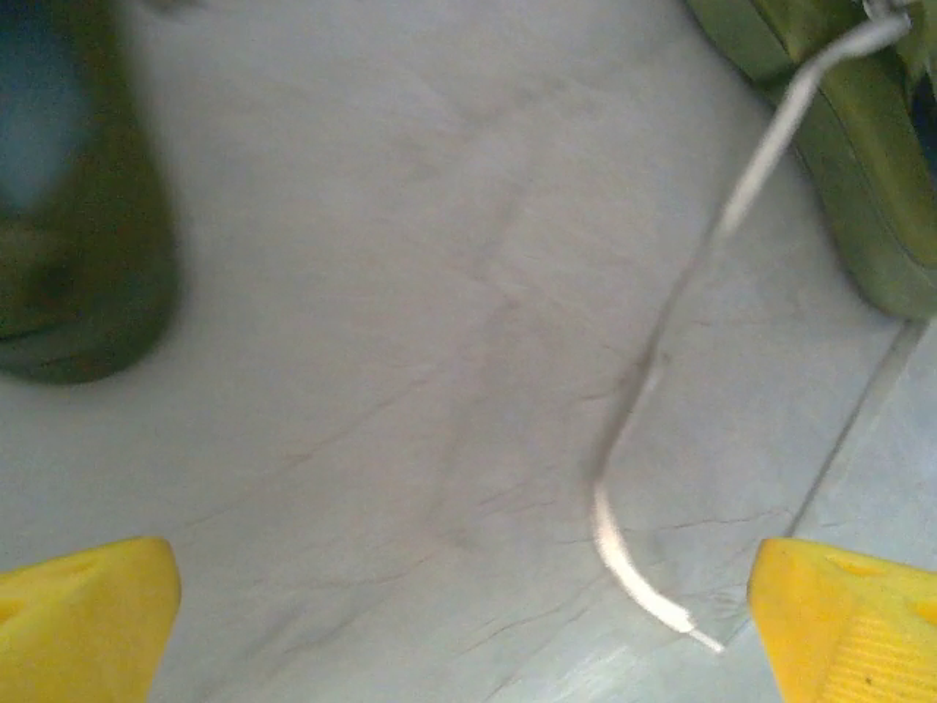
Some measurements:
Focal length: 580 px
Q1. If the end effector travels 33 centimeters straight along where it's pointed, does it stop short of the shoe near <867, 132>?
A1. no

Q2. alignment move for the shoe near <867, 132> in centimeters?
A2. right 17.4 centimeters, then up 5.1 centimeters

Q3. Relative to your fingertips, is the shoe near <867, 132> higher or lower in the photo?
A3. higher

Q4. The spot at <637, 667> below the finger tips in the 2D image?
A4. yes

